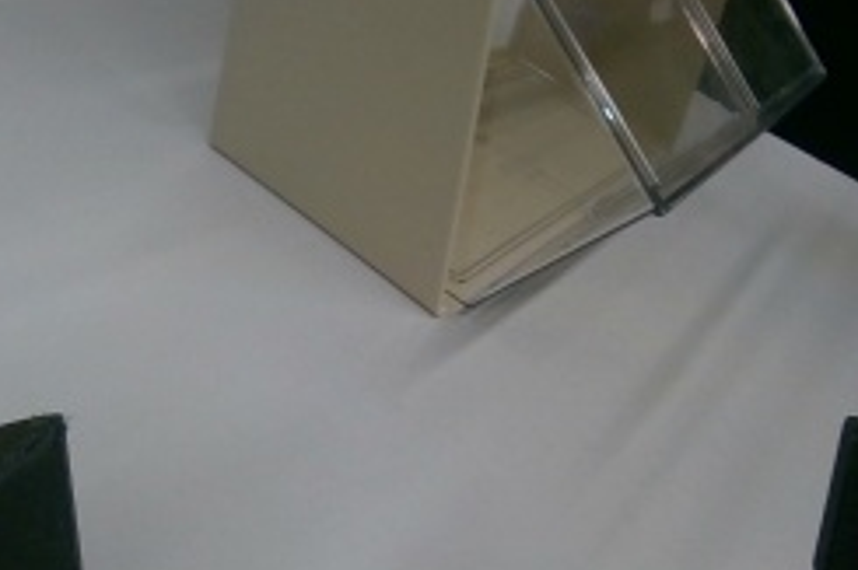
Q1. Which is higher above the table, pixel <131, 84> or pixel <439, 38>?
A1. pixel <439, 38>

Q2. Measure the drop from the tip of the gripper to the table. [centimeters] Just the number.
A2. 9.9

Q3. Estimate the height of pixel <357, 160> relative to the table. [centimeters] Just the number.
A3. 3.7

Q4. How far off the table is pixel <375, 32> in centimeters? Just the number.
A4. 8.0

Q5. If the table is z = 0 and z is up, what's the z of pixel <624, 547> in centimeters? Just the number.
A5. 0.0

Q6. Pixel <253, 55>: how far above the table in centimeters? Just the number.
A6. 4.6

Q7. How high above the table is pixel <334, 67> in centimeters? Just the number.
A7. 6.1

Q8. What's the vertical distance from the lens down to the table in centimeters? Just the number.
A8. 18.1

